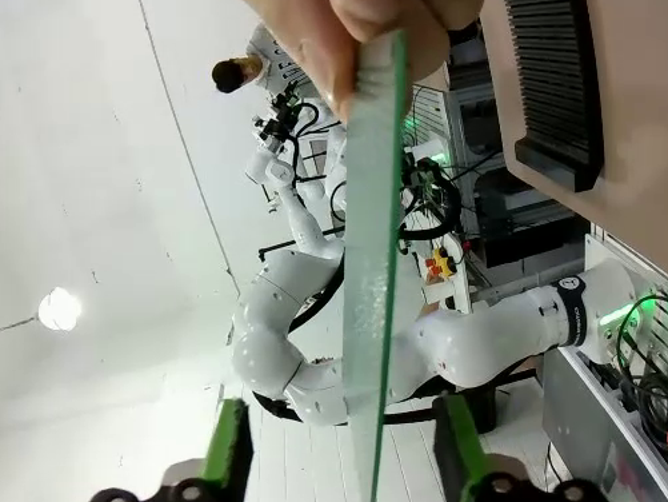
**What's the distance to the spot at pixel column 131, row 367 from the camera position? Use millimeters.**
4690 millimeters

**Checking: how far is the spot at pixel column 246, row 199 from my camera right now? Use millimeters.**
5257 millimeters

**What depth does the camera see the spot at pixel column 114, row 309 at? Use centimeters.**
534.8 centimeters

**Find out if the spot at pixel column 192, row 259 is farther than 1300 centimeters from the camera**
No

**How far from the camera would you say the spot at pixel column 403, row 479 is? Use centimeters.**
285.5 centimeters

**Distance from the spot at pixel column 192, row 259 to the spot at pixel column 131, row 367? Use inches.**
56.1 inches

